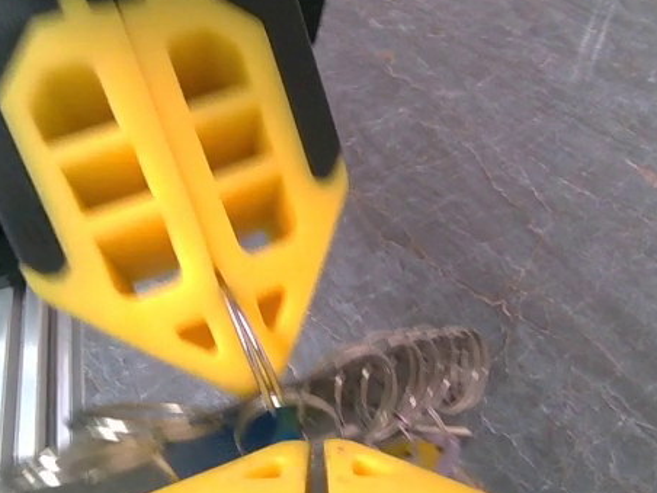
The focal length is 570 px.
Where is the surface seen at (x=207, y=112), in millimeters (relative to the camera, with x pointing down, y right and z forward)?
(-20, -18, 85)

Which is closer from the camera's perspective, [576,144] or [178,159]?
[178,159]

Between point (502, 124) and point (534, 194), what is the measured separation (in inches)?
3.05

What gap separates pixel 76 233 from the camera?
0.262 feet

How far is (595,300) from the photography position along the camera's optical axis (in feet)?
1.10

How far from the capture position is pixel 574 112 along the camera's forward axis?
17.74 inches

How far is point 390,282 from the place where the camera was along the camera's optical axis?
34.8 cm

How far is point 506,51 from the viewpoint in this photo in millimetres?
512

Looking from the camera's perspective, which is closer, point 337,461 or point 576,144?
point 337,461

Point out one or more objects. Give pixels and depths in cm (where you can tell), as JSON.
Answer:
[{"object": "yellow tag", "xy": [430, 455]}, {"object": "blue tag", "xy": [268, 425], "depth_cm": 9.5}, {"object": "coil", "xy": [413, 377]}]

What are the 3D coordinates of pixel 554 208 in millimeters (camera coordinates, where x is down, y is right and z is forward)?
(-25, 152, 385)

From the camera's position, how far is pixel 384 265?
14.06 inches

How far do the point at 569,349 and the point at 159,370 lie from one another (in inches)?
8.95

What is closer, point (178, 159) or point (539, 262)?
point (178, 159)

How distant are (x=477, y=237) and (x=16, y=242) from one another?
32.3cm

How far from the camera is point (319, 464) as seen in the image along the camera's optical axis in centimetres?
9.1

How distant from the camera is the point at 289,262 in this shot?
91mm

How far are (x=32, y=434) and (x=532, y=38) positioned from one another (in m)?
0.50
